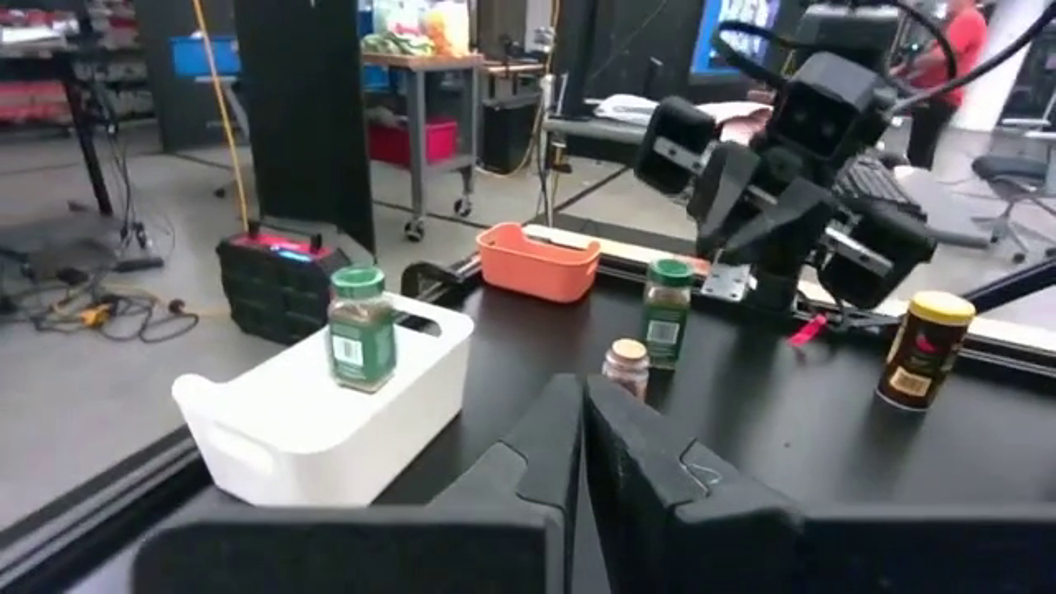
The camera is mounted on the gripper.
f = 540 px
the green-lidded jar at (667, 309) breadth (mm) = 42
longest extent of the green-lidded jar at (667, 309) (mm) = 114
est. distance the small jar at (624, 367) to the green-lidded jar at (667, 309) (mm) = 93
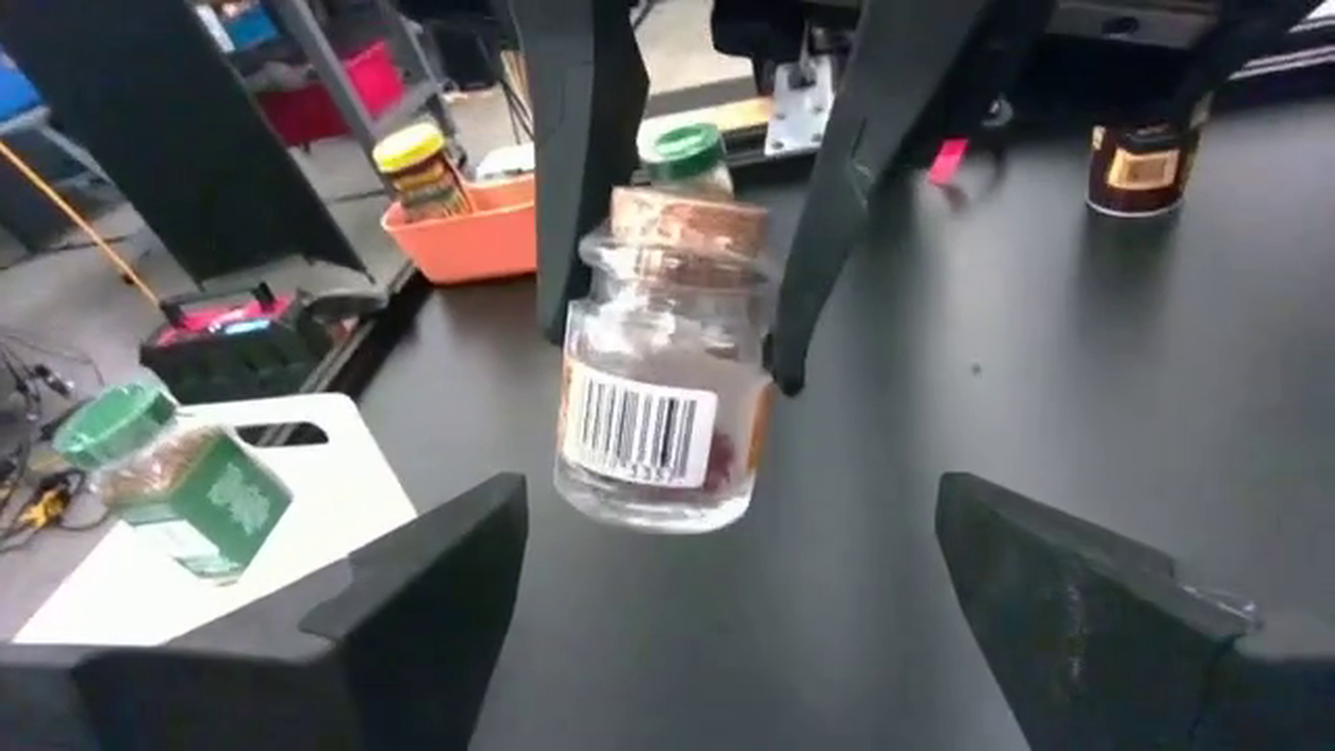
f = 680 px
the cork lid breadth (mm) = 14
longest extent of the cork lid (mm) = 27
